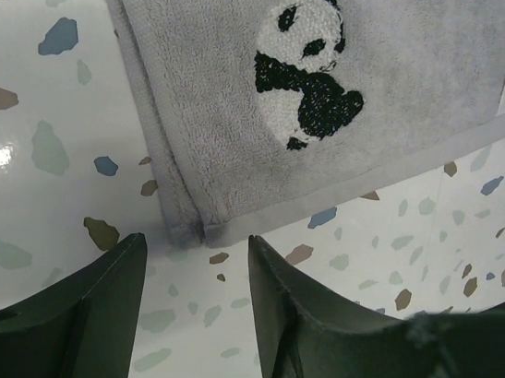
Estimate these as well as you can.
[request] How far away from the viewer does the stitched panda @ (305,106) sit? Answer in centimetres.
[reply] 17
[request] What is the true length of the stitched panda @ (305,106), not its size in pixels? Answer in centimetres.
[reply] 7
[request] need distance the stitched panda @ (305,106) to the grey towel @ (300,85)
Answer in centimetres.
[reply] 1
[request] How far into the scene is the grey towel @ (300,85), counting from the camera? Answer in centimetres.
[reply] 16
